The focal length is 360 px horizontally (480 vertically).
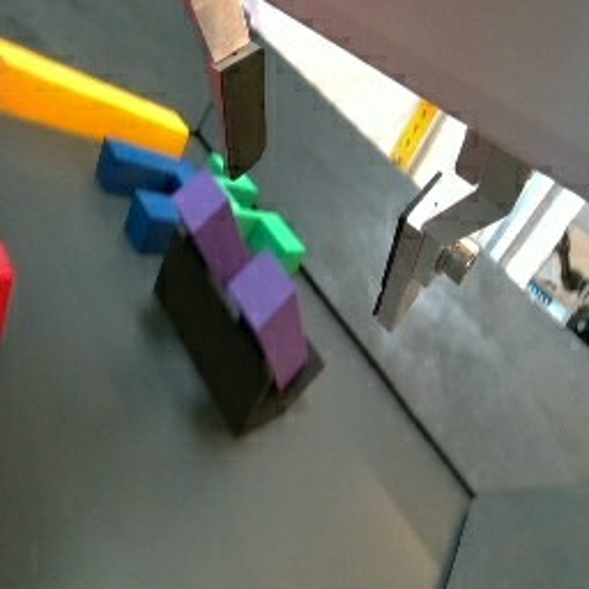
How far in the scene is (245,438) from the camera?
25.1 cm

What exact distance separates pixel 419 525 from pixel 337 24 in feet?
1.014

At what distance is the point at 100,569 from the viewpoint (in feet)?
0.513

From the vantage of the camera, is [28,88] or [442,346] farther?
[442,346]

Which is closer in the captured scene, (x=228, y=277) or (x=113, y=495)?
(x=113, y=495)

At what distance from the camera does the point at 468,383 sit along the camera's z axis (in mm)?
415

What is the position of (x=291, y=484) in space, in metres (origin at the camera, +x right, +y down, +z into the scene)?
(0.002, 0.097, 0.248)

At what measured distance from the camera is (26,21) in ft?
1.278

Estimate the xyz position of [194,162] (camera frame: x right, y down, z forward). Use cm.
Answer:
(-13.5, -14.6, 52.0)

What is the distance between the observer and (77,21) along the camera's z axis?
0.430 meters

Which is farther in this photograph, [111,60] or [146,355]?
[111,60]

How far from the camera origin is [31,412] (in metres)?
0.180

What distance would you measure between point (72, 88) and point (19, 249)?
0.575ft

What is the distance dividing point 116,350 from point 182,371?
46 millimetres

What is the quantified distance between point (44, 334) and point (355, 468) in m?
0.236

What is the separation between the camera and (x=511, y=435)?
392 millimetres

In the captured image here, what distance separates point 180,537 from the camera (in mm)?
184

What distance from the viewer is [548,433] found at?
39.0 centimetres

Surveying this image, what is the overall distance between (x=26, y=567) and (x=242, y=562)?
99mm

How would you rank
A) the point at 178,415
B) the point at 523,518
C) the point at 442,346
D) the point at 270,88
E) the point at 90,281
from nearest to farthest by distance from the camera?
the point at 178,415, the point at 90,281, the point at 523,518, the point at 442,346, the point at 270,88

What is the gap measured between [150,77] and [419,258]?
52.4 centimetres

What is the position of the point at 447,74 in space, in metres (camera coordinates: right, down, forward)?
(0.029, -0.031, 0.065)

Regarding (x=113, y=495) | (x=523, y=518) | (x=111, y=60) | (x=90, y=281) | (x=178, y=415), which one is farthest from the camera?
(x=111, y=60)
